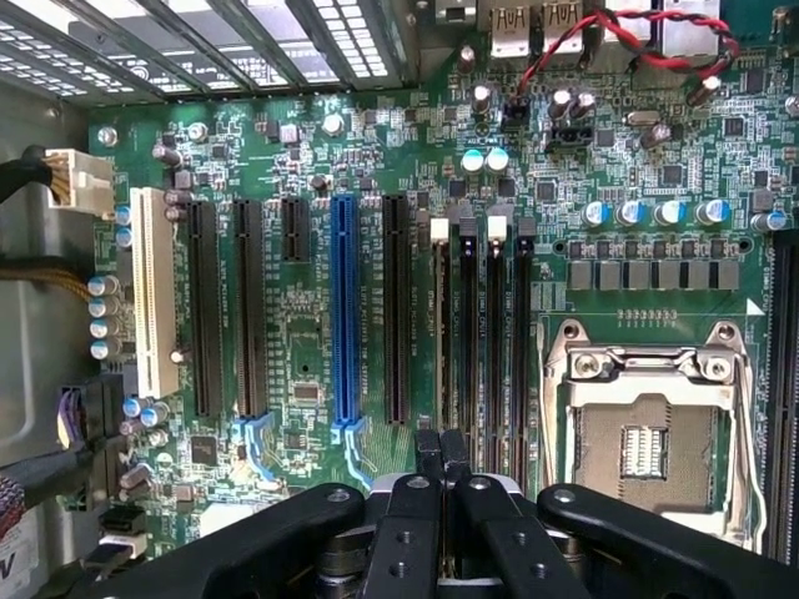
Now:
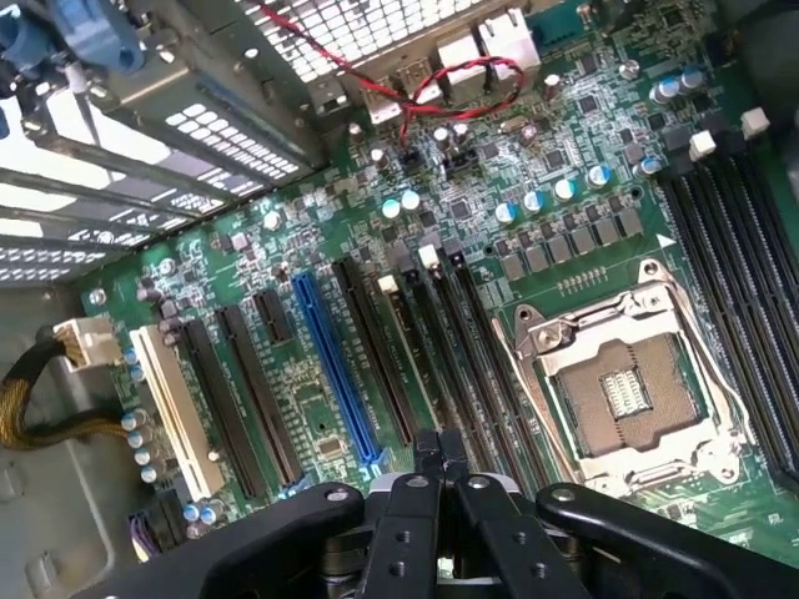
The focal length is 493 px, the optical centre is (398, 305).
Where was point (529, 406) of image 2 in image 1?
[537, 429]
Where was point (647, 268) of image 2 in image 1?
[722, 331]
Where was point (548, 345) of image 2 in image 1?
[584, 373]
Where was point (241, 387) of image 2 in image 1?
[233, 294]
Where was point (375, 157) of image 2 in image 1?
[478, 96]
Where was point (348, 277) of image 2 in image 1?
[397, 218]
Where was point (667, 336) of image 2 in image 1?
[713, 410]
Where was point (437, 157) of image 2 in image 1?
[543, 123]
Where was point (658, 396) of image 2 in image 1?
[677, 468]
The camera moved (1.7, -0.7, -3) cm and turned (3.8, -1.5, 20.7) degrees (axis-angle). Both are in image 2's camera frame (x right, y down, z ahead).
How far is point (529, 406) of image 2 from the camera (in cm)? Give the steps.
Match in image 1: (537, 429)
Lens distortion: small
Corrected for the turn = (537, 429) rotated by (-3.8, 1.5, -20.7) degrees = (595, 404)
Disparity in x = 595 - 529 = 66 px
Pixels from centre = 595 - 398 = 197 px
Depth = (focal length · move right - pixels from centre · move ahead) / disparity = (493 · 1.7 - 197 · (-3)) / 66 = (838.1 - (-591)) / 66 = 1429.1 / 66 = 21.7 cm
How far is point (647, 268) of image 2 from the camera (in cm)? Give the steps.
Match in image 1: (722, 331)
Lens distortion: small
Corrected for the turn = (722, 331) rotated by (-3.8, 1.5, -20.7) degrees = (734, 243)
Disparity in x = 734 - 647 = 87 px
Pixels from centre = 734 - 398 = 336 px
Depth = (focal length · move right - pixels from centre · move ahead) / disparity = (493 · 1.7 - 336 · (-3)) / 87 = (838.1 - (-1008)) / 87 = 1846.1 / 87 = 21.2 cm
